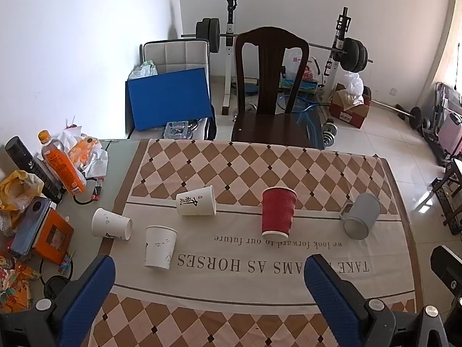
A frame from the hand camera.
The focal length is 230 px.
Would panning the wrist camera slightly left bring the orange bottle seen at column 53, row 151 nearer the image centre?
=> yes
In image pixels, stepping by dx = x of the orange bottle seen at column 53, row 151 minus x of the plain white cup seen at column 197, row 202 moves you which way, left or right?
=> left
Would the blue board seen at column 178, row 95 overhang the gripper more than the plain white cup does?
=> yes
